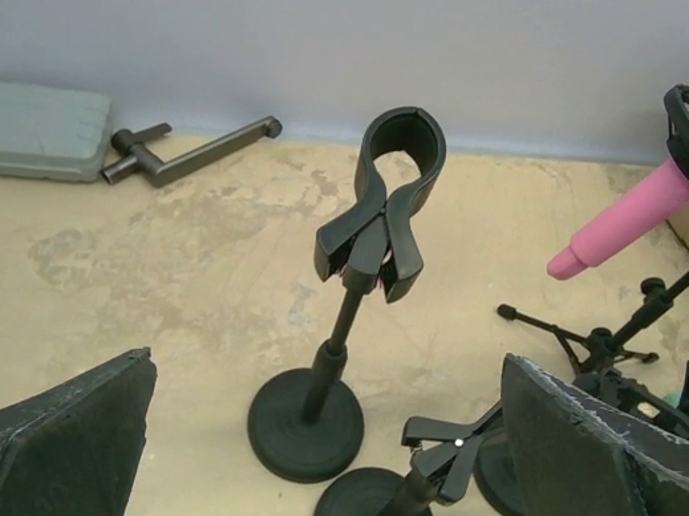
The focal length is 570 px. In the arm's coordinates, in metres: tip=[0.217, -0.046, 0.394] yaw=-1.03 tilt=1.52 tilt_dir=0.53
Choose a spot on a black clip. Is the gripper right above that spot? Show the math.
Black clip: pixel (368, 251)
Going straight down, the gripper lands: below the image
Error right in the image ≈ 0.028 m
Error up in the image ≈ 0.103 m
Image right, in the arm's axes = (cos(yaw), sin(yaw)) = (cos(-1.03), sin(-1.03)) = (0.515, -0.857)
Image up, in the arm's axes = (-sin(yaw), cos(yaw)) = (0.857, 0.515)
Move = error right * image right + error up * image up = 0.028 * (0.515, -0.857) + 0.103 * (0.857, 0.515) = (0.103, 0.029) m
New position = tip + move = (0.217, -0.046) + (0.103, 0.029) = (0.320, -0.017) m
Distance to move = sqrt(0.103^2 + 0.029^2) = 0.107 m
Lined up (within 0.02 m)? 0.107 >= 0.02, so no
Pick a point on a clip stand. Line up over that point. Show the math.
Clip stand: pixel (306, 411)
Going straight down, the gripper lands: below the image
Error right in the image ≈ 0.033 m
Error up in the image ≈ 0.145 m
Image right, in the arm's axes = (cos(yaw), sin(yaw)) = (cos(-1.03), sin(-1.03)) = (0.515, -0.857)
Image up, in the arm's axes = (-sin(yaw), cos(yaw)) = (0.857, 0.515)
Move = error right * image right + error up * image up = 0.033 * (0.515, -0.857) + 0.145 * (0.857, 0.515) = (0.141, 0.046) m
New position = tip + move = (0.217, -0.046) + (0.141, 0.046) = (0.358, 0.000) m
Distance to move = sqrt(0.141^2 + 0.046^2) = 0.148 m
Lined up before the move (within 0.02 m)? 0.148 >= 0.02, so no
